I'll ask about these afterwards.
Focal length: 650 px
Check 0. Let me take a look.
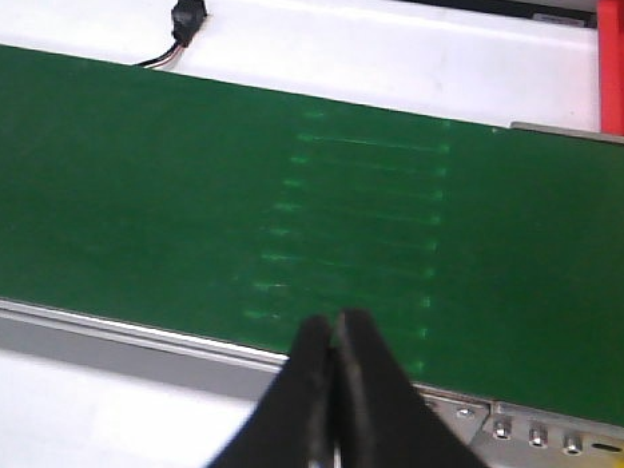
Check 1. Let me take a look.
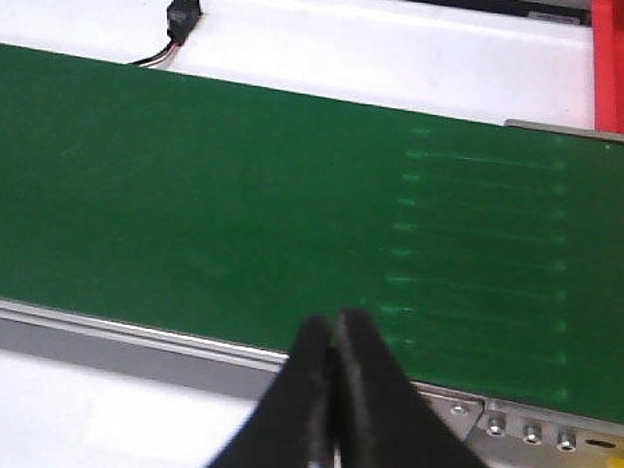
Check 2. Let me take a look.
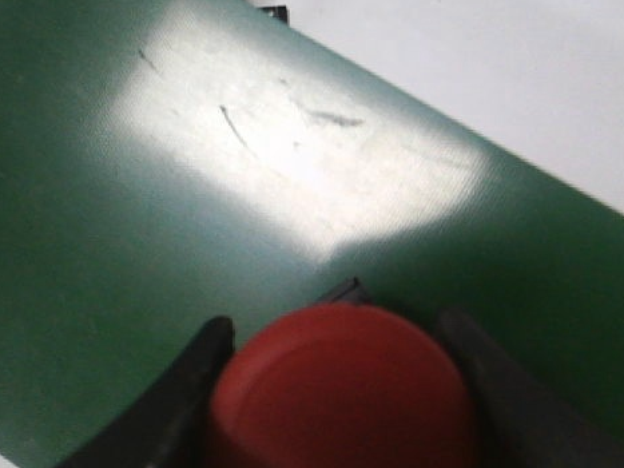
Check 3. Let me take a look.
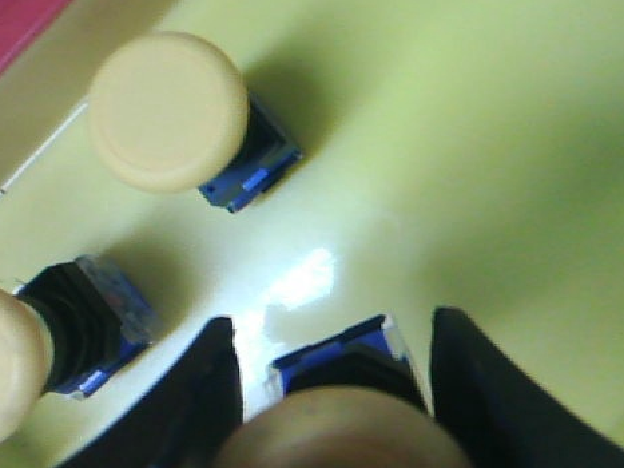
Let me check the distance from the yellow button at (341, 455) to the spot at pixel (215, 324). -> Approximately 0.039 meters.
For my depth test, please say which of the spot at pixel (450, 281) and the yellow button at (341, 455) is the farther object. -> The spot at pixel (450, 281).
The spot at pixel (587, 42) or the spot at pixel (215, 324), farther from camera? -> The spot at pixel (587, 42).
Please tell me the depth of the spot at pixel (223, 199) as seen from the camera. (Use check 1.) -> Approximately 0.329 meters.
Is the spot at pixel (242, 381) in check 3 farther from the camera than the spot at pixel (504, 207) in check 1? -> No.
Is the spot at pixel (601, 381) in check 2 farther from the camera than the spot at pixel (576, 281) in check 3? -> No.
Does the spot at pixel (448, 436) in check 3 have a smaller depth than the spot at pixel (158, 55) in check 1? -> Yes.
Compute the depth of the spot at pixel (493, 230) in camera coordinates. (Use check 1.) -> Approximately 0.315 meters.
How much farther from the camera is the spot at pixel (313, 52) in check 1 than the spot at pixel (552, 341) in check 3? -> 0.257 meters.
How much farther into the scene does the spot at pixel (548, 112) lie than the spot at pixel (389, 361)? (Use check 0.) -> Approximately 0.345 meters.
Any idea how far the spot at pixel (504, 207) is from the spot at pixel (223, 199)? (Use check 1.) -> Approximately 0.140 meters.
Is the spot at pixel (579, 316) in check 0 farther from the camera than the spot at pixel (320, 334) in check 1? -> Yes.
